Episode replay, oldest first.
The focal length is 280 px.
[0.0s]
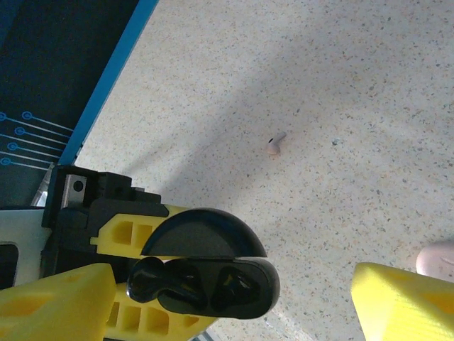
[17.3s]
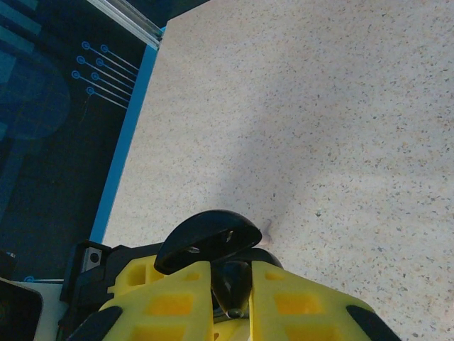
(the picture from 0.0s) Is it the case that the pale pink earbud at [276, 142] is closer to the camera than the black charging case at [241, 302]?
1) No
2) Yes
1
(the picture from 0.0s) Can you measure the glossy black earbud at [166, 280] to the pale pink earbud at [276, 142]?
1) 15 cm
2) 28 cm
2
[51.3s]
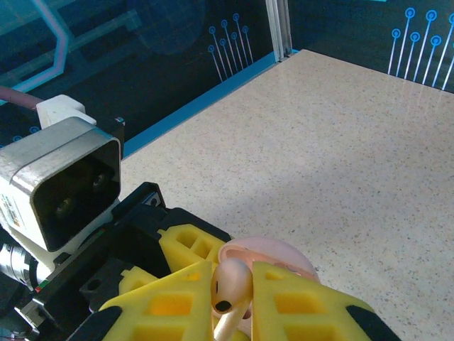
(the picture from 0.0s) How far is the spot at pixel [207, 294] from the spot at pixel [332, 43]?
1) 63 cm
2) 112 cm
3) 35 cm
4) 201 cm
3
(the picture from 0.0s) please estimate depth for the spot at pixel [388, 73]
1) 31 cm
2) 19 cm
1
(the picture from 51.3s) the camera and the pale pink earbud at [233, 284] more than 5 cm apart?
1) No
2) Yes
2
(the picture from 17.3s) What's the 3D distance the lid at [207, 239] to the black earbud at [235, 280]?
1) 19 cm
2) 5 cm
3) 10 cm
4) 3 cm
4
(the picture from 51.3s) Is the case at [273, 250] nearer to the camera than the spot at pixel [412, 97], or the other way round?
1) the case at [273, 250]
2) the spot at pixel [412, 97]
1
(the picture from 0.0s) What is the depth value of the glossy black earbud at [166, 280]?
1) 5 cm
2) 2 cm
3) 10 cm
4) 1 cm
3
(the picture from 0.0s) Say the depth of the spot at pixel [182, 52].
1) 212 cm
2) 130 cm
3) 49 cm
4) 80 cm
3
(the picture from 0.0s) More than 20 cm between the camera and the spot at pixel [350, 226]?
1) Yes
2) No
1
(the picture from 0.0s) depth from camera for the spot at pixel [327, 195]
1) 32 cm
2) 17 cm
1
